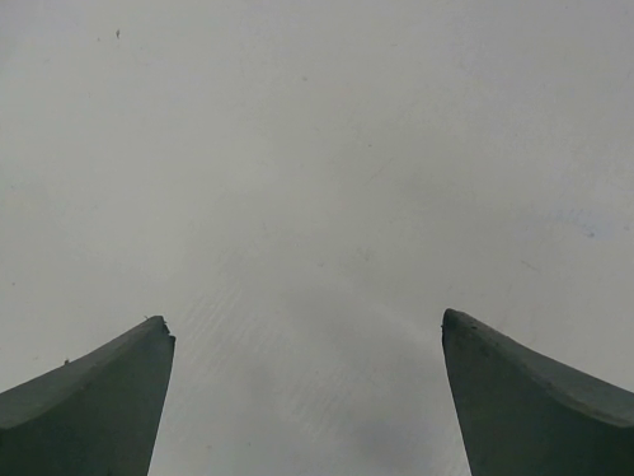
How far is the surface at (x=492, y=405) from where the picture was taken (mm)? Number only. 108
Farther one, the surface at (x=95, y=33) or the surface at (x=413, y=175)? surface at (x=95, y=33)
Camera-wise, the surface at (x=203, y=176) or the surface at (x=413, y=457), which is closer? surface at (x=413, y=457)
